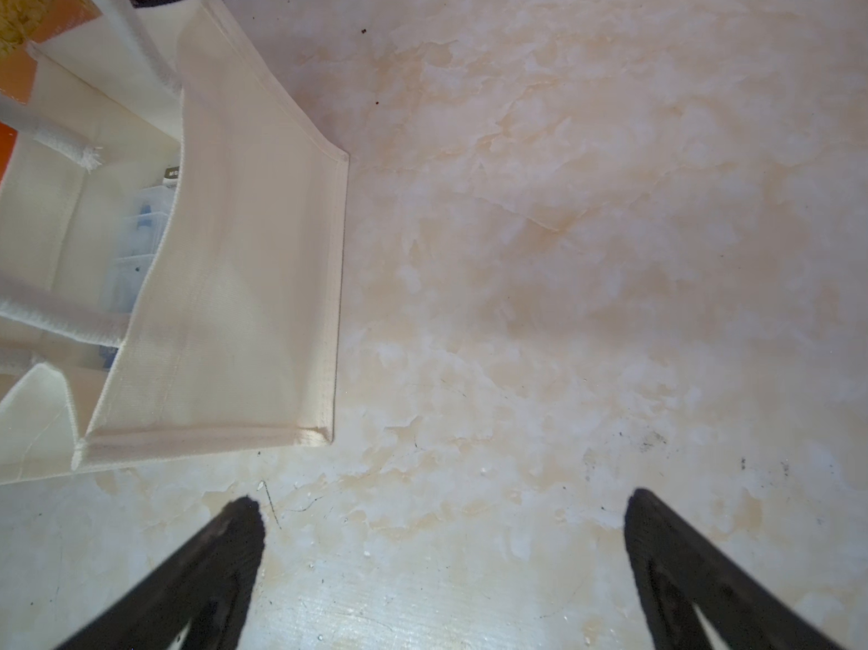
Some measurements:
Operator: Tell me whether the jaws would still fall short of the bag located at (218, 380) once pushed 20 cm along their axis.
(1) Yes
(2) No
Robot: (2)
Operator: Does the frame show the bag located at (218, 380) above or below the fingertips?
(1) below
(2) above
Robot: (2)
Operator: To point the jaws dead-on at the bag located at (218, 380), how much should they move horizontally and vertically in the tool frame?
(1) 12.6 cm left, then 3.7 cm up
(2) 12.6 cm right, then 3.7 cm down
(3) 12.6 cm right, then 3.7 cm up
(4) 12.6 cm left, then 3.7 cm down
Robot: (4)
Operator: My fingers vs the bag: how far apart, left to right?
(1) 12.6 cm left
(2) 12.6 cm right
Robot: (1)
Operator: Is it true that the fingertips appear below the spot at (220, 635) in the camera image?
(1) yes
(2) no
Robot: (2)
